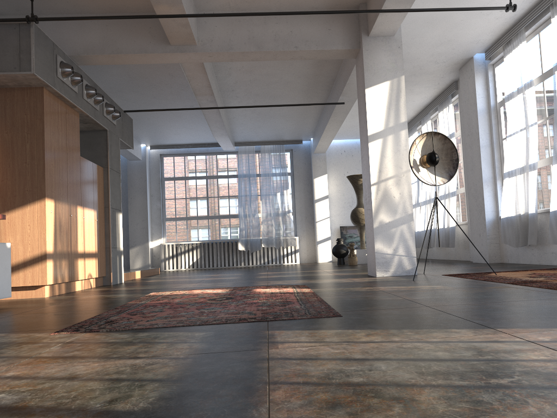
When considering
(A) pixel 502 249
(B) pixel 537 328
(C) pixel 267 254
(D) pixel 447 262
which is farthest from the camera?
(C) pixel 267 254

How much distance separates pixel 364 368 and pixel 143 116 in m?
11.6

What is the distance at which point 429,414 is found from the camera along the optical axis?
1.23 m

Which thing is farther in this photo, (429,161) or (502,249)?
(502,249)

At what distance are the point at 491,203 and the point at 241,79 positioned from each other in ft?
18.1

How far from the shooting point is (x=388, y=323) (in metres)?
2.69

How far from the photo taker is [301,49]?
7078 mm

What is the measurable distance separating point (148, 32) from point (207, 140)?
799 cm

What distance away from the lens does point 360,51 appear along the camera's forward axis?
7141 mm

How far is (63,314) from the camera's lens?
399 cm

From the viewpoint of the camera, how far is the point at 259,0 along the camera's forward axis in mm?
6783

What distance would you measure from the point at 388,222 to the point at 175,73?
5271 mm

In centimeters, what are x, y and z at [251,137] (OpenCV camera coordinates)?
(-149, -252, 1491)

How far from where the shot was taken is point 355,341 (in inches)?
87.6

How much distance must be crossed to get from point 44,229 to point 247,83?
540cm

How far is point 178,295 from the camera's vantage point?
507 cm

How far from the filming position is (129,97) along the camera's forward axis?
10.6 m

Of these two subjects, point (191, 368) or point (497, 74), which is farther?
point (497, 74)

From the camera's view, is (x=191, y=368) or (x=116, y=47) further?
(x=116, y=47)

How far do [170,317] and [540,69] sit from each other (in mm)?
7087

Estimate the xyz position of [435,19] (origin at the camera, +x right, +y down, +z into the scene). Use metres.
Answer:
(2.16, -3.17, 7.64)

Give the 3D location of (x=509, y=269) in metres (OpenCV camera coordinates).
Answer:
(3.06, 0.72, 7.00)

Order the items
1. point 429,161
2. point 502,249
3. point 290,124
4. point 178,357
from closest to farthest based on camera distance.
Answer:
point 178,357 → point 429,161 → point 502,249 → point 290,124
